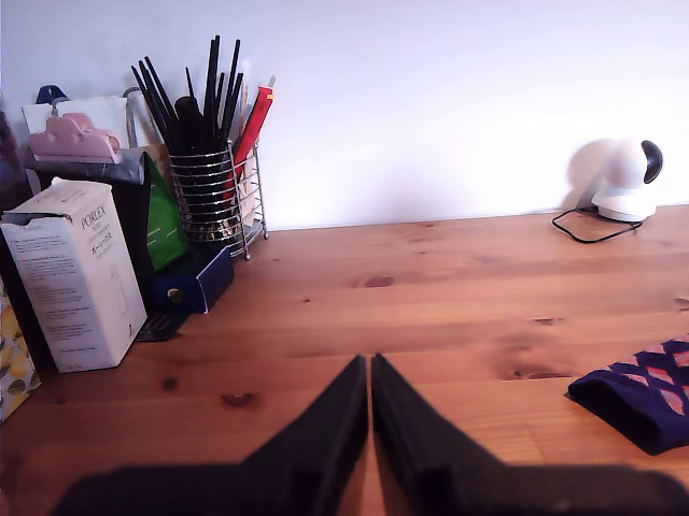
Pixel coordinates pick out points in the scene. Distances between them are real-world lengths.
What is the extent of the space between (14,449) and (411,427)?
414 mm

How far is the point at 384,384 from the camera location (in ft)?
0.365

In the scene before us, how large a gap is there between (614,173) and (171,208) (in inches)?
24.14

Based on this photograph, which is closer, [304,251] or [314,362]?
[314,362]

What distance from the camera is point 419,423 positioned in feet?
0.303

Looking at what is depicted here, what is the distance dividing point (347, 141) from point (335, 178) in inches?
2.39

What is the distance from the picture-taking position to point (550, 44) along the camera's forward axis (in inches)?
26.15

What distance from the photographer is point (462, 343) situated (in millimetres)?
440

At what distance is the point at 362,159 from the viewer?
740 mm

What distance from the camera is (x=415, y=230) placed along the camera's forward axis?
745 millimetres

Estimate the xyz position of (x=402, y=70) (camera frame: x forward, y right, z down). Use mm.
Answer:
(683, 64, -277)

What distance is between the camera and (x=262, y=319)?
54.4 centimetres

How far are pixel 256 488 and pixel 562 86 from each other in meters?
0.754

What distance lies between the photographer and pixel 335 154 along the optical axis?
73.6 cm

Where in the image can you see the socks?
[642, 398]

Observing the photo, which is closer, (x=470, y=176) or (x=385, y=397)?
(x=385, y=397)

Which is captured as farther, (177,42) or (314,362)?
(177,42)

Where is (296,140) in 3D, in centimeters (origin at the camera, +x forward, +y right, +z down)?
(72.5, -8.9, -19.0)
